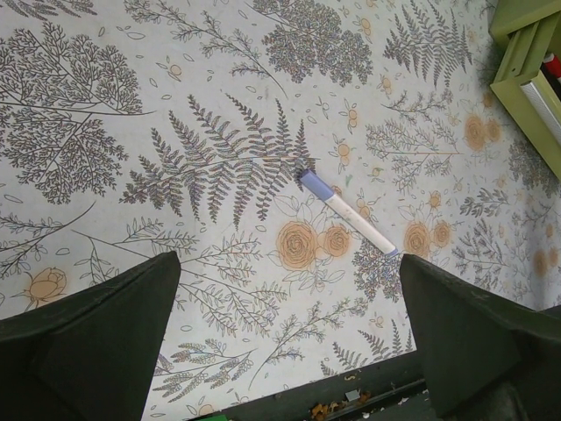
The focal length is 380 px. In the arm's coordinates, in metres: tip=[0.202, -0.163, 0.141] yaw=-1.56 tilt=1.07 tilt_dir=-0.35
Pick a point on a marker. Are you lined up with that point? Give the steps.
Marker: pixel (311, 180)
Where the gripper would land, going straight down: (185, 256)
Gap right in the picture ≈ 0.099 m
Gap up in the picture ≈ 0.062 m
Picture right, in the arm's axes = (cos(yaw), sin(yaw)) = (cos(-1.56), sin(-1.56)) = (0.011, -1.000)
Picture up, in the arm's axes = (-sin(yaw), cos(yaw)) = (1.000, 0.011)
Move = gap right * picture right + gap up * picture up = 0.099 * (0.011, -1.000) + 0.062 * (1.000, 0.011) = (0.063, -0.098) m
Goal = tip + move = (0.202, -0.163) + (0.063, -0.098) = (0.265, -0.261) m
Distance to move = sqrt(0.063^2 + (-0.098)^2) = 0.117 m
Lined up (within 0.02 m)? 0.117 >= 0.02, so no
